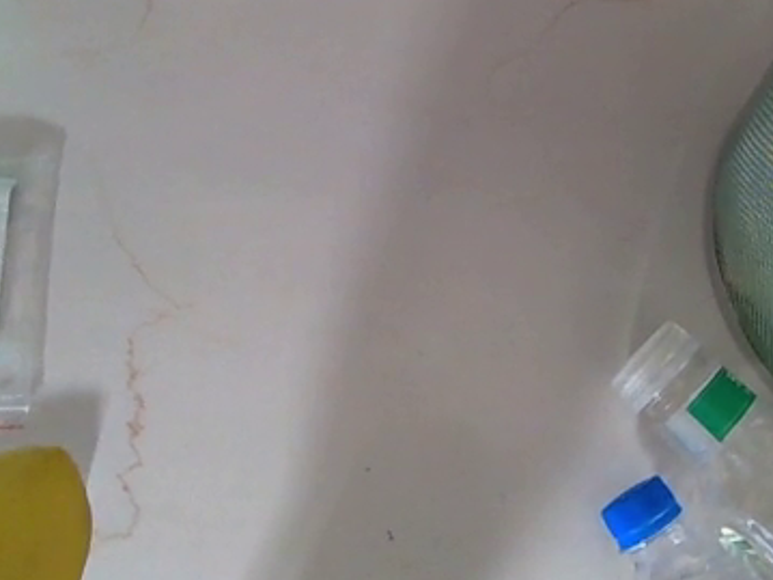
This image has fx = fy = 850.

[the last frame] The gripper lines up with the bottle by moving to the right.
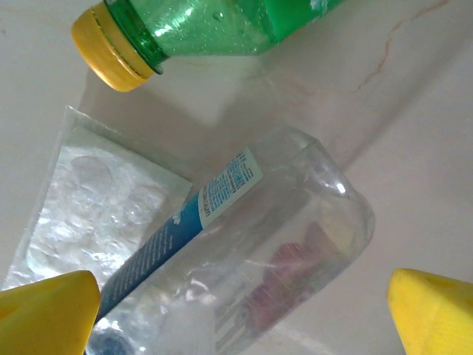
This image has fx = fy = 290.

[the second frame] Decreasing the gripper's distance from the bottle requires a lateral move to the left.
